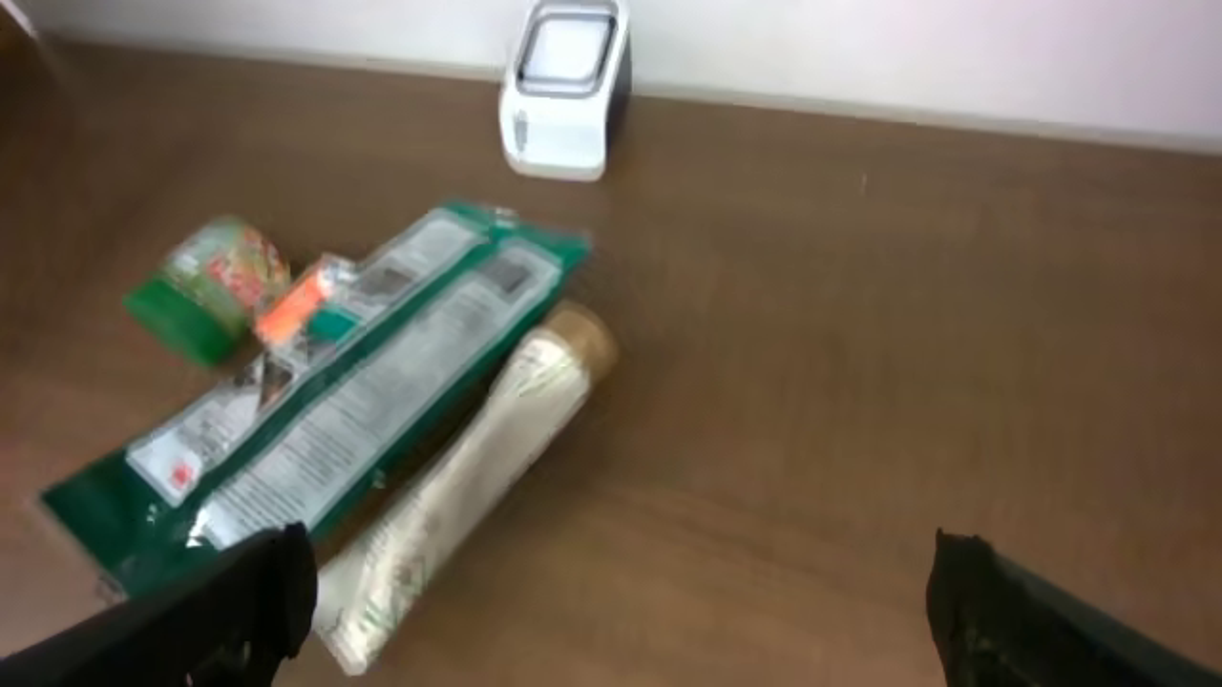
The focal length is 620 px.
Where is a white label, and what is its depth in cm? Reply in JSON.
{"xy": [308, 468], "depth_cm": 30.4}
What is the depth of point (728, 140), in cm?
53.1
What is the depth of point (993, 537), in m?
0.311
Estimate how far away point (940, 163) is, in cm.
48.8
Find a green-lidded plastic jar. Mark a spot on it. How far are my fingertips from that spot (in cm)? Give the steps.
Where the fingertips would meet: pixel (604, 569), depth ≈ 9.5 cm
Green-lidded plastic jar: pixel (222, 275), depth ≈ 39.9 cm
Forward = object depth − fingertip depth = 39.9 − 9.5 = 30.4 cm
Right of the fingertips ≈ -24.9 cm
Down from the fingertips ≈ -7.8 cm
Total distance = √(forward² + right² + down²) = √(30.4² + (-24.9)² + (-7.8)²) = 40.1 cm
